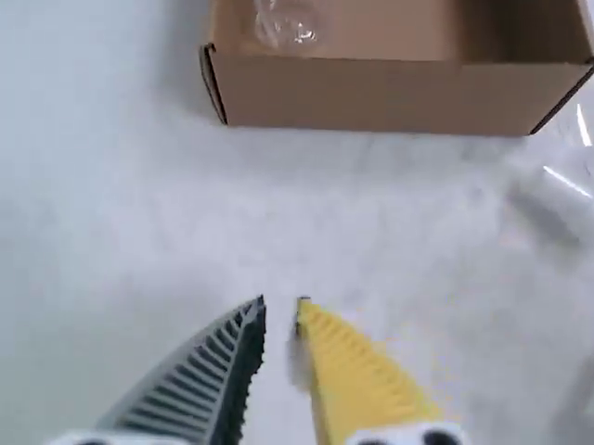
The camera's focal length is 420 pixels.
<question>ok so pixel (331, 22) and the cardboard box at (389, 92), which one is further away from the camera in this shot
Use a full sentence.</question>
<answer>Between pixel (331, 22) and the cardboard box at (389, 92), the greater distance from the camera belongs to pixel (331, 22).</answer>
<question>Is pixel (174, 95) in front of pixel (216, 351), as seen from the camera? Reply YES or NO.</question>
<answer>NO</answer>
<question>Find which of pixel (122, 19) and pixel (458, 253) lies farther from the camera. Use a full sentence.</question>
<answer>Of the two, pixel (122, 19) and pixel (458, 253), the farther is pixel (122, 19).</answer>
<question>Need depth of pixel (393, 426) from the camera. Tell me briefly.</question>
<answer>The z-distance from the camera to pixel (393, 426) is 0.079 m.</answer>
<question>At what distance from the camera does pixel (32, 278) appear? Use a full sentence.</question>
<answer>Relative to the camera, pixel (32, 278) sits at a depth of 0.186 m.</answer>
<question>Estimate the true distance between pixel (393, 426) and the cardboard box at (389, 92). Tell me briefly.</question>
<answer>Pixel (393, 426) and the cardboard box at (389, 92) are 0.146 m apart.</answer>
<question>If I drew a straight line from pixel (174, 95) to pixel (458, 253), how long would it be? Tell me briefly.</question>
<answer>The Euclidean distance from pixel (174, 95) to pixel (458, 253) measures 0.162 m.</answer>
